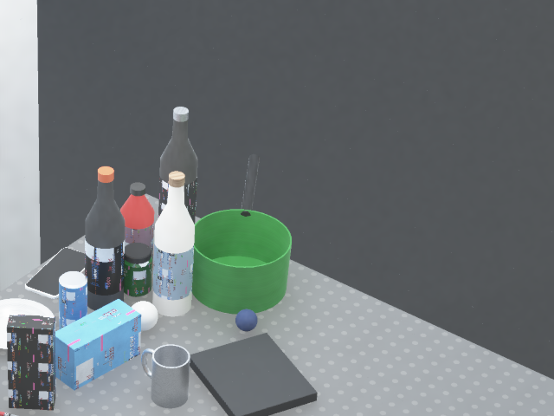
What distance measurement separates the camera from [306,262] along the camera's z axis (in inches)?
194.99

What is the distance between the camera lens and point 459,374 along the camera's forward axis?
332.8 cm

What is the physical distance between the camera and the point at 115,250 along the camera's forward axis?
131.72 inches

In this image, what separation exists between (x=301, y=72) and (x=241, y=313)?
2563 millimetres

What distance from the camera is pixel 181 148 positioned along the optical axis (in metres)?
3.51

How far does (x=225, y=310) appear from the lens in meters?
3.44

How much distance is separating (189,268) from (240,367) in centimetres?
23.2

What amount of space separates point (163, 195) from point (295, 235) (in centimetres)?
152.6

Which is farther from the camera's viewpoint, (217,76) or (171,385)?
(217,76)

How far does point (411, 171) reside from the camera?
5.39 meters

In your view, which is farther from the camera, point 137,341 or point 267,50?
point 267,50

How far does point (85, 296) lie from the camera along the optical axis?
3.29m

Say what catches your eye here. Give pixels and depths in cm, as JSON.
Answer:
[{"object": "ball", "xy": [246, 320], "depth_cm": 336.9}, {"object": "bottle", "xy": [105, 245], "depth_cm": 333.1}]

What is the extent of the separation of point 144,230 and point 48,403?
45.7 cm

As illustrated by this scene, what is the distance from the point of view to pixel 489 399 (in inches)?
128.90

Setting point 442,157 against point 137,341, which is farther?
point 442,157

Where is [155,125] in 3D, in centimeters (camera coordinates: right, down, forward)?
(-38.0, -25.9, 551.3)

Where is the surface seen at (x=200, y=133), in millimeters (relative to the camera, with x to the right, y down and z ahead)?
(-239, -233, 5491)
